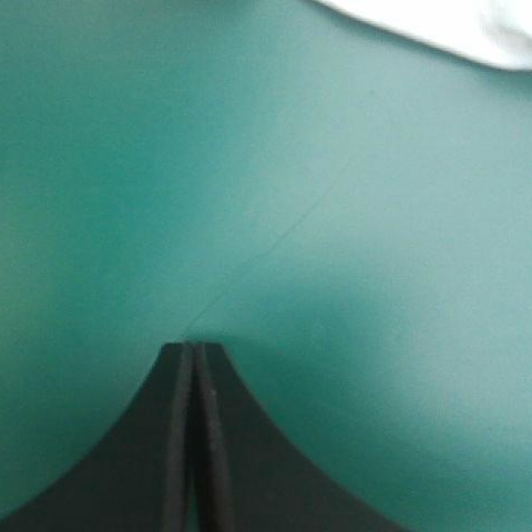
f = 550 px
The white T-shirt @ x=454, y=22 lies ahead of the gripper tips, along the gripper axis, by 18 mm.
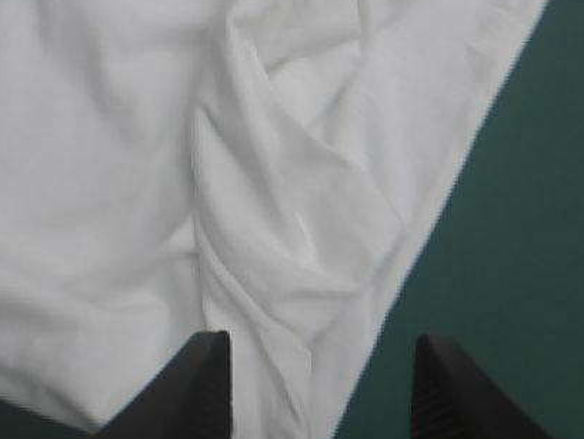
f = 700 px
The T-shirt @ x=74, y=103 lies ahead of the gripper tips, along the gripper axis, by 188 mm.
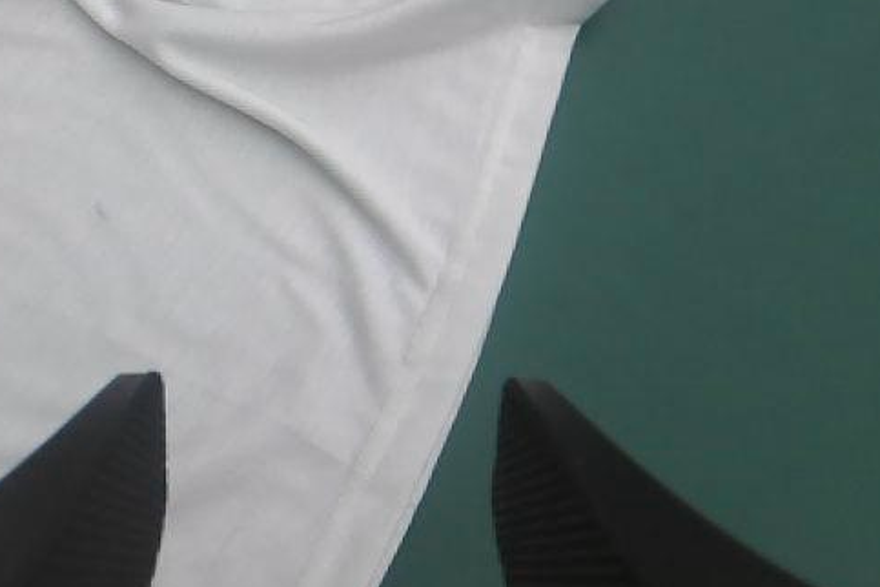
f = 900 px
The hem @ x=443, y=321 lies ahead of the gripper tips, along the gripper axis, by 181 mm.
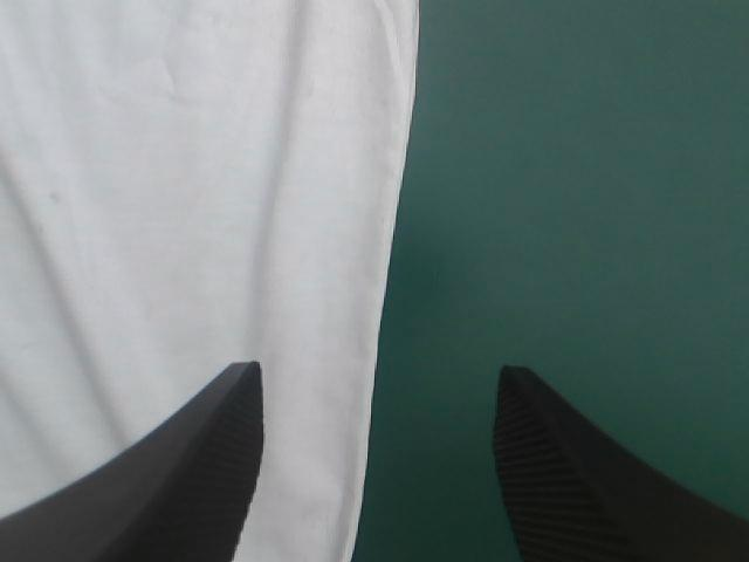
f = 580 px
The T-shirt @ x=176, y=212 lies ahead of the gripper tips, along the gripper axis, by 139 mm.
